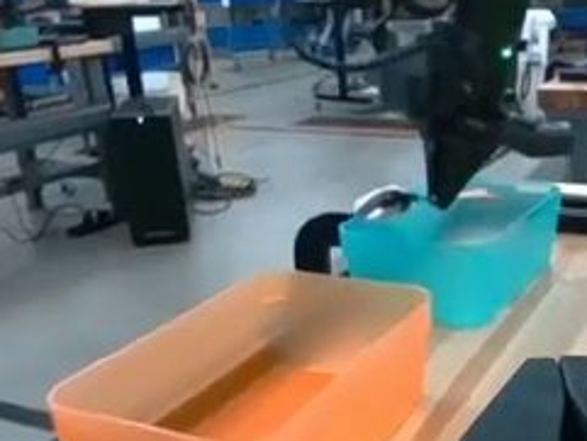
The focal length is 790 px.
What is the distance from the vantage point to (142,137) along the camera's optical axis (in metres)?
3.721

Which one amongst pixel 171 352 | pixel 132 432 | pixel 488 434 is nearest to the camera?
pixel 488 434

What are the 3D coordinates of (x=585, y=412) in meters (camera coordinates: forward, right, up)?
(0.080, 0.031, -0.021)

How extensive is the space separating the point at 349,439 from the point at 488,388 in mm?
126

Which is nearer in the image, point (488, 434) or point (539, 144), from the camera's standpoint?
point (488, 434)

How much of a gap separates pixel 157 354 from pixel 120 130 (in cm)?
335.1

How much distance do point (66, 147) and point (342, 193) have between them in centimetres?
153.6

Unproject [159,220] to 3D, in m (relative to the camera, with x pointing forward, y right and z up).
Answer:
(3.802, -0.566, -0.005)

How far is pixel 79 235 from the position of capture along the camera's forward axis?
4009 mm

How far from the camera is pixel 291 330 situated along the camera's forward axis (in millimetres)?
540

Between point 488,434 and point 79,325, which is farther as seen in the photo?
point 79,325

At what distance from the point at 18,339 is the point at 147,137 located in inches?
44.72

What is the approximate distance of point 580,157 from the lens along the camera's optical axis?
5.881 feet

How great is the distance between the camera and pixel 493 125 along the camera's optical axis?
572mm

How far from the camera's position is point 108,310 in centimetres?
307.0

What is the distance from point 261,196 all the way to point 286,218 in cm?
42.5

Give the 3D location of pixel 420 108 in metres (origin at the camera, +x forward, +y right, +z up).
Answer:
(0.560, 0.091, 0.080)

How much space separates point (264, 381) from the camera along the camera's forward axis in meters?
0.523

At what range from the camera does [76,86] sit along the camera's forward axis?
432.6 centimetres

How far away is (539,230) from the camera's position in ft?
2.064

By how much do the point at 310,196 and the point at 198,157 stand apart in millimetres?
788

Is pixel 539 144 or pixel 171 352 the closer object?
pixel 171 352

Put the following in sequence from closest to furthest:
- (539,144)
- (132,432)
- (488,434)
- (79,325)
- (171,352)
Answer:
1. (488,434)
2. (132,432)
3. (171,352)
4. (539,144)
5. (79,325)
